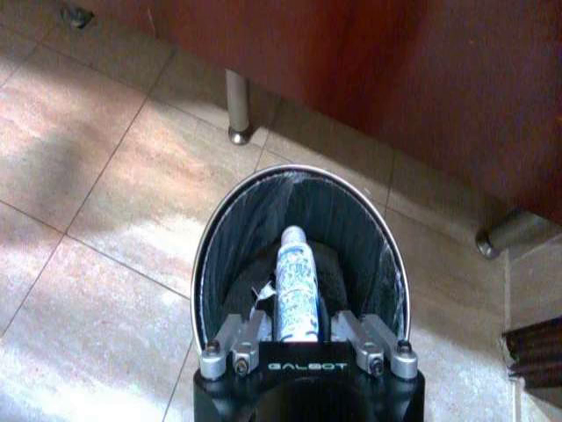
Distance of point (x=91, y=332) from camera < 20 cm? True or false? False
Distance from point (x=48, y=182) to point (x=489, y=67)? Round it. 74 cm
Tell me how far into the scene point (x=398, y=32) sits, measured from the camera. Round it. 34 cm
